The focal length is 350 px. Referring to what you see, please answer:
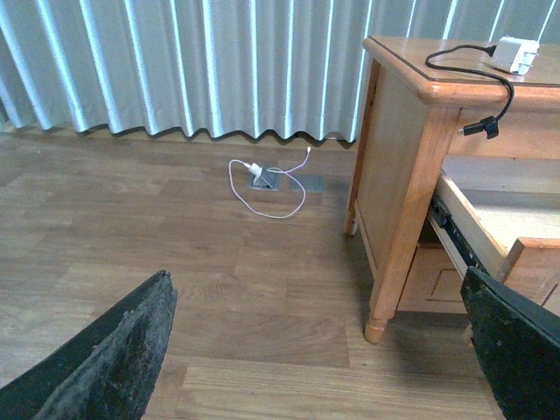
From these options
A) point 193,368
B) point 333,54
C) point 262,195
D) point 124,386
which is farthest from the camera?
point 333,54

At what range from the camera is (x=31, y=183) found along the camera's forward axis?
4.032 ft

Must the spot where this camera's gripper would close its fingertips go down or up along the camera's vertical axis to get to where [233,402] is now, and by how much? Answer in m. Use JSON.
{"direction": "down", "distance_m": 0.305}

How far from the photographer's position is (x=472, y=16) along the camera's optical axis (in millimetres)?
1233

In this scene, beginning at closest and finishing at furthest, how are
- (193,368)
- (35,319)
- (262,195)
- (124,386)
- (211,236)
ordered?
(124,386) → (193,368) → (35,319) → (211,236) → (262,195)

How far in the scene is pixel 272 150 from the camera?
1527mm

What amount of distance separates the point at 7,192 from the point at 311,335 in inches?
44.65

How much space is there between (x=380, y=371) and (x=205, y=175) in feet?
3.037

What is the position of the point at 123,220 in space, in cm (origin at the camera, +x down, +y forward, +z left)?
(1.5, 105.8, 47.5)

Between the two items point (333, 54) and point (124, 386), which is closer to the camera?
point (124, 386)

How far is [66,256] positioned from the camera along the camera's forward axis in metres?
0.918

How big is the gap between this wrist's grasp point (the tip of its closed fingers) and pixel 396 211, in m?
0.466

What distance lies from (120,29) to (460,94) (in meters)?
1.351

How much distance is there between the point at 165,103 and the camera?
148.8cm

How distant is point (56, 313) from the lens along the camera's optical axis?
761 mm

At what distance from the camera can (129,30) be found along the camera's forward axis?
1290 mm

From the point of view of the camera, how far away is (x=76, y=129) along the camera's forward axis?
1.527 metres

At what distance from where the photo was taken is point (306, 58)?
137.7 centimetres

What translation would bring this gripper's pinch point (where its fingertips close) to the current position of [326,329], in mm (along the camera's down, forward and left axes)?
(222, 641, -91)

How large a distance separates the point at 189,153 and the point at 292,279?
845 millimetres

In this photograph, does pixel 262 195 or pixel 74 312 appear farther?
pixel 262 195

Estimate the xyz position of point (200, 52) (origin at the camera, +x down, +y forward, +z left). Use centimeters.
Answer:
(-63.3, 135.7, 30.9)

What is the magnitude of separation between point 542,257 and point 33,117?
1915mm

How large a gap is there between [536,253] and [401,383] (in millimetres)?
435

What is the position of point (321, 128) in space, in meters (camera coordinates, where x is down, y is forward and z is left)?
(-0.382, 1.539, -0.183)

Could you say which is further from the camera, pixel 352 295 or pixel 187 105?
pixel 187 105

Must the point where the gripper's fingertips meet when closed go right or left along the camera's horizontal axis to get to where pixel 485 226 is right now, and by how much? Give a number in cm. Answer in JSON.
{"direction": "right", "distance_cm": 22.0}
